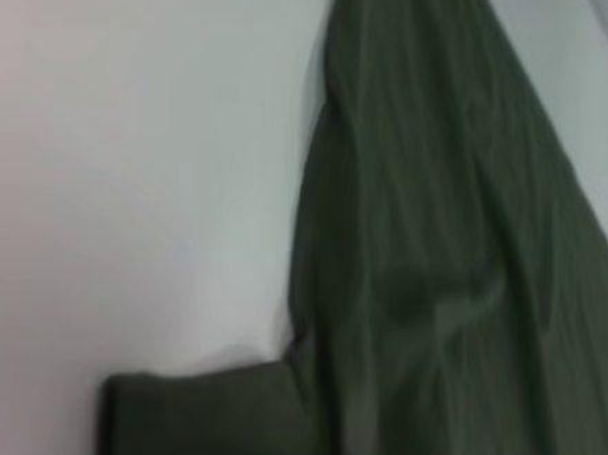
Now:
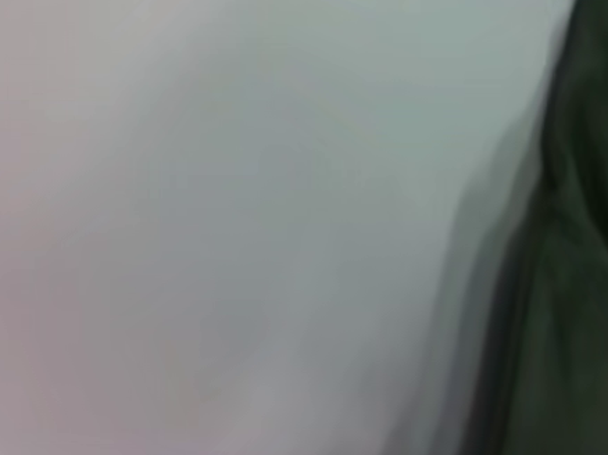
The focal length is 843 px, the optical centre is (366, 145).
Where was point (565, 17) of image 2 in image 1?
[291, 194]
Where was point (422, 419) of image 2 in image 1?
out of view
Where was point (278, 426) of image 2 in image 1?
out of view
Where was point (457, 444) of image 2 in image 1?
out of view
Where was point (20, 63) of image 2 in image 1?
out of view
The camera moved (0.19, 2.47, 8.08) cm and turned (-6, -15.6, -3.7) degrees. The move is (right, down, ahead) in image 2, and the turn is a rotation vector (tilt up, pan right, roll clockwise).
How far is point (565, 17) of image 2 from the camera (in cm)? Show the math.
In image 1: (291, 194)
Lens distortion: small
Without the rotation = (291, 194) rotated by (6, 15.6, 3.7) degrees = (522, 108)
Parallax in y = 108 − 17 = 91 px
Pixels from centre = 108 − 145 = -37 px
Depth = (focal length × move down − pixels from centre × move ahead) / parallax = (843 × 2.47 − (-37) × 8.08) / 91 = (2082.21 − (-298.96)) / 91 = 2381.17 / 91 = 26.2 cm
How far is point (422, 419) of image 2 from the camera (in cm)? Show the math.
In image 1: out of view, so can't triangulate
Estimated depth ≈ 19.3 cm
